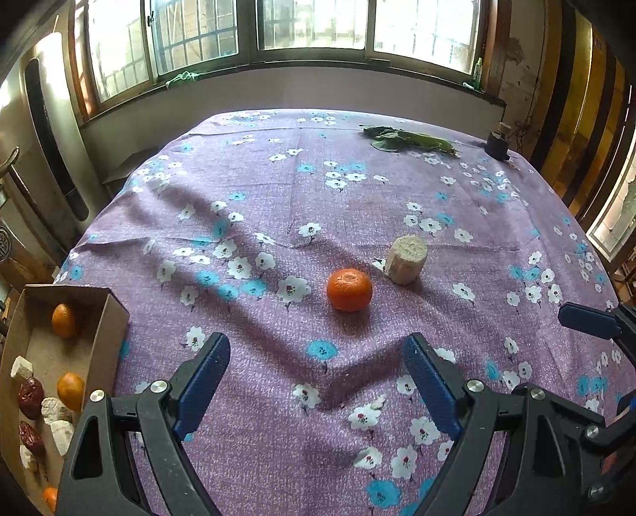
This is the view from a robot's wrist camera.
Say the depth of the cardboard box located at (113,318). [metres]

About 0.149 metres from the camera.

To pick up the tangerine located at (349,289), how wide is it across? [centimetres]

About 3.5 centimetres across.

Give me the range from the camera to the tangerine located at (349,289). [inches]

The depth is 6.9 inches.

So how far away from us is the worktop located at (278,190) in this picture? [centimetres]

The worktop located at (278,190) sits about 29.8 centimetres away.

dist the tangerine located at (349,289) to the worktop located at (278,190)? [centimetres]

Best guess: 18.2 centimetres.

